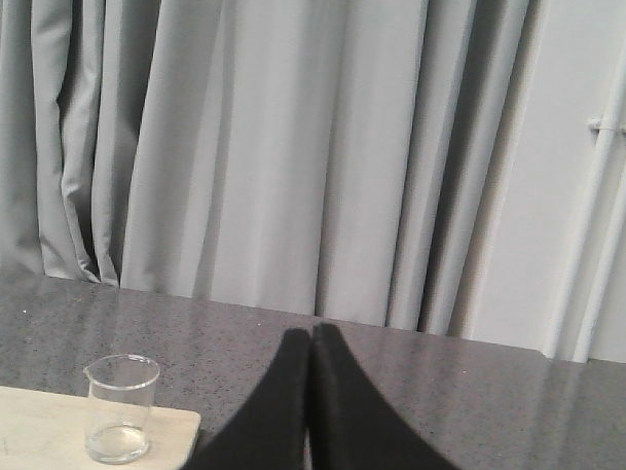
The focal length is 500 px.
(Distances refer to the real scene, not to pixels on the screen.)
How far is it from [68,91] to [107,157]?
0.10 meters

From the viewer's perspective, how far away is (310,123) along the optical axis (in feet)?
2.34

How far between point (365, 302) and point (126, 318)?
0.34 m

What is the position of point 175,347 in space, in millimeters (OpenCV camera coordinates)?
(-161, 131, 593)

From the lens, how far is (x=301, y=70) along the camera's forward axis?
0.69 metres

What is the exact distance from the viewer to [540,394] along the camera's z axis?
24.79 inches

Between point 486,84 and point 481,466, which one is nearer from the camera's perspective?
point 481,466

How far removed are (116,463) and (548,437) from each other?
0.42 meters

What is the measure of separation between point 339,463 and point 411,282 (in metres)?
0.71

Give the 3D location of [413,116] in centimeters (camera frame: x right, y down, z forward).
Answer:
(14.3, -16.8, 71.3)

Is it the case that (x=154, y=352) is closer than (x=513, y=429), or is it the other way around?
(x=513, y=429)

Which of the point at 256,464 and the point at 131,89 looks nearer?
the point at 256,464

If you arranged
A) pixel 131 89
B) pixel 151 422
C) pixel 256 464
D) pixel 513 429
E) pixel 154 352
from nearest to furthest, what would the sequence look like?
pixel 256 464 < pixel 151 422 < pixel 513 429 < pixel 154 352 < pixel 131 89

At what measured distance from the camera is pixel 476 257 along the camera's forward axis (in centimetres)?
76.7

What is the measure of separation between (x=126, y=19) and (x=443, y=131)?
1.497ft

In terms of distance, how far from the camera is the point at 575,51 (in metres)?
0.69

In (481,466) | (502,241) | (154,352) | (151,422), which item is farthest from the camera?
(502,241)

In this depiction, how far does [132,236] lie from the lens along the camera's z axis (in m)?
0.73

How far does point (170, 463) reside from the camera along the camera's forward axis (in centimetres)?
36.9

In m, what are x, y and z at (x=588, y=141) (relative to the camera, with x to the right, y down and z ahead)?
(0.393, -0.133, 0.719)

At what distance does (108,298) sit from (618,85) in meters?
0.76

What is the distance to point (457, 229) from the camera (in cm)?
75.2

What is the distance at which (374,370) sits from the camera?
2.027 feet
